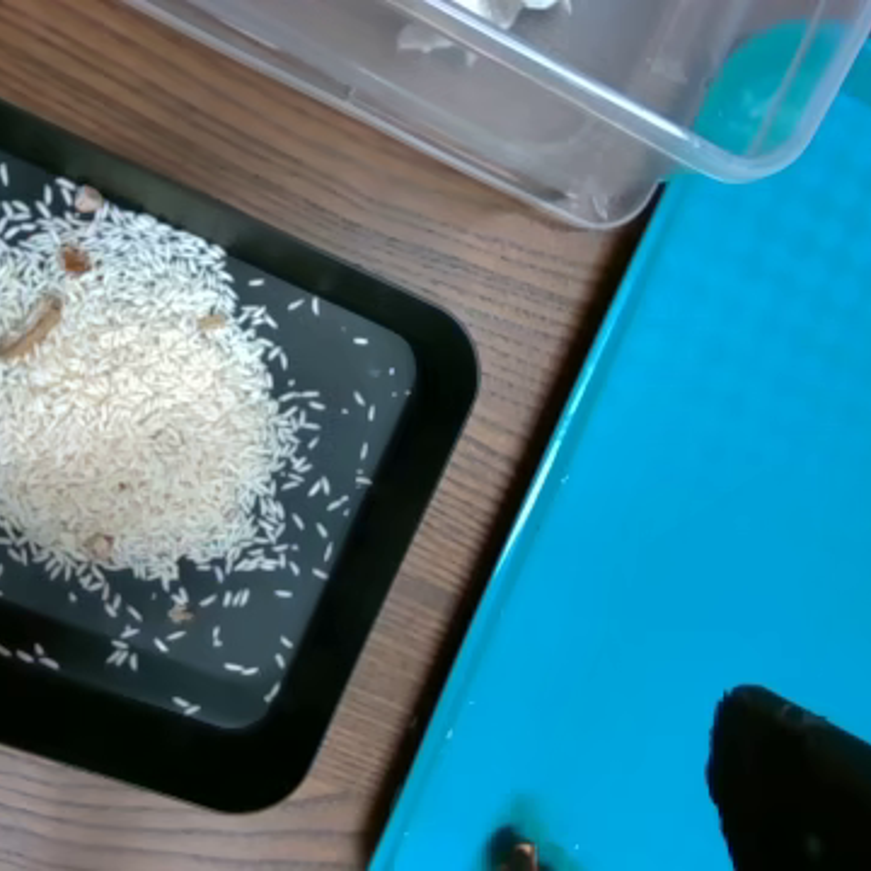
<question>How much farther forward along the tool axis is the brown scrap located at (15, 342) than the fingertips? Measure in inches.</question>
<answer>~7.3 inches</answer>
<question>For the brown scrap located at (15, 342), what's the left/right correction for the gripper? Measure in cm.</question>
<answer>11.1 centimeters left</answer>
